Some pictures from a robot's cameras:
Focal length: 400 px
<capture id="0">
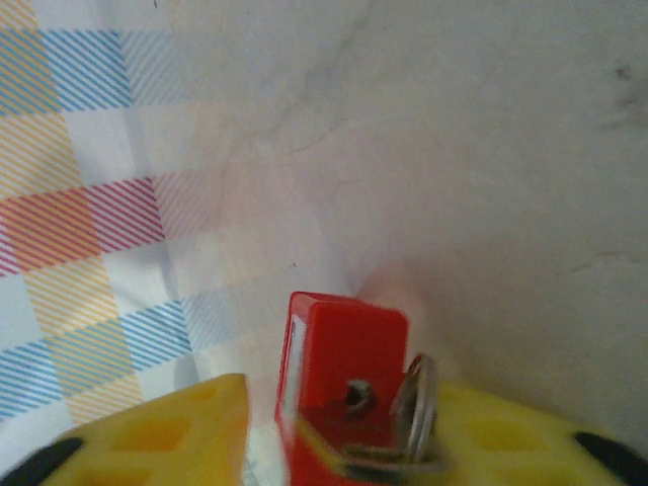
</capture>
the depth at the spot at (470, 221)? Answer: 7.7 cm
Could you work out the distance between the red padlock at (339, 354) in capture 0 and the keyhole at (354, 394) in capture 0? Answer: 0.9 cm
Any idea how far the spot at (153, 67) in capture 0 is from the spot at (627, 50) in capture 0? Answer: 32.7 cm
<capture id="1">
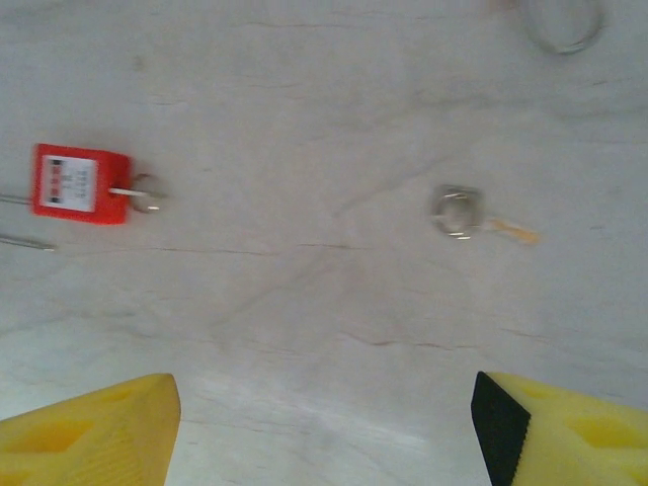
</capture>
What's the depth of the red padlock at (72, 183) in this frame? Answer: 20.7 cm
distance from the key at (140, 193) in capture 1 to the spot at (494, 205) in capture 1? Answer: 17.8 cm
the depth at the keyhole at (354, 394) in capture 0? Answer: 8.1 cm
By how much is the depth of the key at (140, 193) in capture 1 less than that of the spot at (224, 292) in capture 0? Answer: 7.3 cm
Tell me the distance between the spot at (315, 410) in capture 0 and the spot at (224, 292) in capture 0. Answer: 20.8 cm
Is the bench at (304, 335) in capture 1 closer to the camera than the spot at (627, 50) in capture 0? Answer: No
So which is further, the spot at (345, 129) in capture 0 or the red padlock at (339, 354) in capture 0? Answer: The spot at (345, 129) in capture 0
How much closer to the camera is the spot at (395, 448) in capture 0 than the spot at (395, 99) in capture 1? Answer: 13.1 cm
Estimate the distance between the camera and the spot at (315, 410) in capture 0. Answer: 7.9 cm
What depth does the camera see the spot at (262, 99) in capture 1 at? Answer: 20.8 cm
